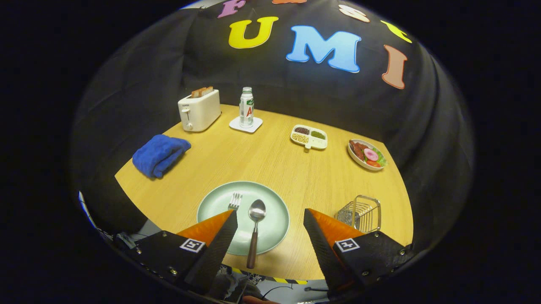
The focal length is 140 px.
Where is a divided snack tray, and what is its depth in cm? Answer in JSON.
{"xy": [305, 139], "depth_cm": 53.1}
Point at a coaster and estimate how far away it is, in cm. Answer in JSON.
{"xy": [235, 123], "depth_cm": 61.0}
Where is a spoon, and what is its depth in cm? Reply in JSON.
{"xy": [256, 212], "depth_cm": 28.5}
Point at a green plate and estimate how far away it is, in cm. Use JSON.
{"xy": [273, 226], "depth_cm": 25.9}
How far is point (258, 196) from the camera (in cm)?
32.2
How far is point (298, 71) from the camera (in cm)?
53.1
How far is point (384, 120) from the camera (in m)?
0.533
